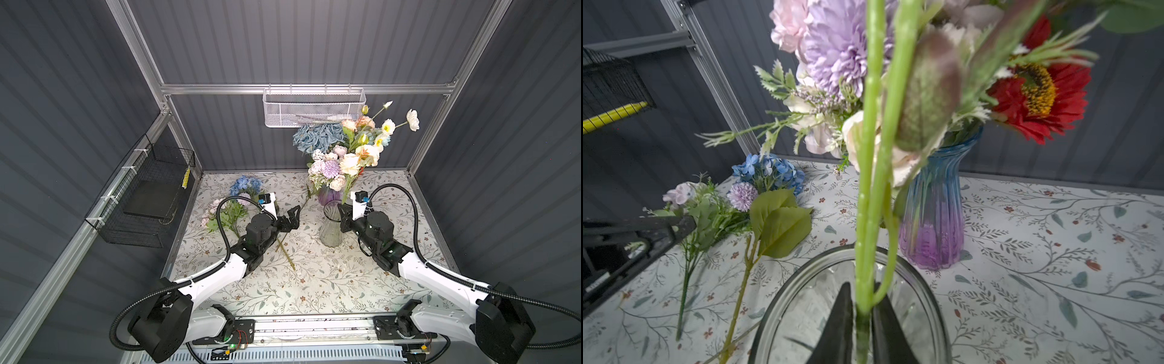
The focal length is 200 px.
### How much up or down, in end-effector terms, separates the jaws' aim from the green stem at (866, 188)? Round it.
5 cm up

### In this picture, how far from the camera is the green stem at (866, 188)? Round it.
7 cm

